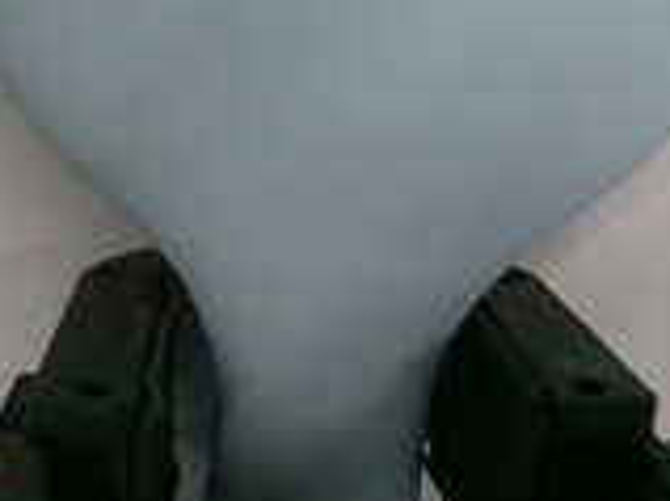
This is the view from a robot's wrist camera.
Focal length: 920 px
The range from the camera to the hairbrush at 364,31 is seven centimetres.
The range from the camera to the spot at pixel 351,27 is seven centimetres.
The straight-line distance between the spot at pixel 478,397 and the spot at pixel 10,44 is five centimetres.
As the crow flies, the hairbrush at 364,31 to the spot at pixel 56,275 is five centimetres.
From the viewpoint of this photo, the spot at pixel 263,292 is eight centimetres away.
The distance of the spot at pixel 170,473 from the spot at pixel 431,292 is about three centimetres.
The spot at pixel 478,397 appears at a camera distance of eight centimetres.
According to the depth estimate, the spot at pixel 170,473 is nine centimetres from the camera.
